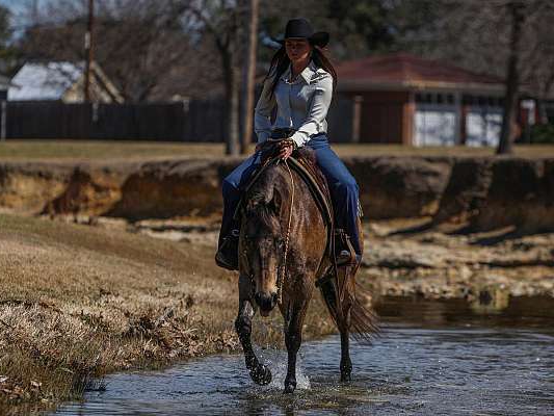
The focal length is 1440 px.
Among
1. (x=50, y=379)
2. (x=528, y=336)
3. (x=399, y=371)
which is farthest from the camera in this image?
(x=528, y=336)

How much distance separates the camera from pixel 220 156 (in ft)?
117

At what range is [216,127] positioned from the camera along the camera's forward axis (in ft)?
194

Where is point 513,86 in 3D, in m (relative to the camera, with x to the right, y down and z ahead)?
(6.81, -3.48, 41.36)

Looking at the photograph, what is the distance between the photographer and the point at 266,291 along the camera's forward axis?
1064 cm

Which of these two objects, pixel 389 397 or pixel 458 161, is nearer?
pixel 389 397

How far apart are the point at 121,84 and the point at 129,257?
5570 centimetres

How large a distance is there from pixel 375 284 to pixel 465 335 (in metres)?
6.62

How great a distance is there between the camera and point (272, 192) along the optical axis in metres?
11.0

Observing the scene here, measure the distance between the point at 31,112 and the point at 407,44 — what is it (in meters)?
22.8

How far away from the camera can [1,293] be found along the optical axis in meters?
13.4

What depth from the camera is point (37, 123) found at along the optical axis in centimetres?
6406

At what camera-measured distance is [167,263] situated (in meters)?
20.1

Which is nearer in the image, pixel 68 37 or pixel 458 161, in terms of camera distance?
pixel 458 161

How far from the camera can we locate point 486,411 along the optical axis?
11.0m

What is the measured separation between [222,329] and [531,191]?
16425mm

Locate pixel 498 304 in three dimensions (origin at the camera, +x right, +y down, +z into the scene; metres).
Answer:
(3.26, 1.42, 21.19)

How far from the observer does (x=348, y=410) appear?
36.4 ft

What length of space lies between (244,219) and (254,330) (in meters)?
4.45

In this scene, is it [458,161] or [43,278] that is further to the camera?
[458,161]

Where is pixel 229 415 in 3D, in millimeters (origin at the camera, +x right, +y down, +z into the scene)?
(-352, 1525, 10568)

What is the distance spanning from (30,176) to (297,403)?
2274 centimetres

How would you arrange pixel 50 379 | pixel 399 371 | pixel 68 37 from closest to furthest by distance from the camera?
pixel 50 379 → pixel 399 371 → pixel 68 37
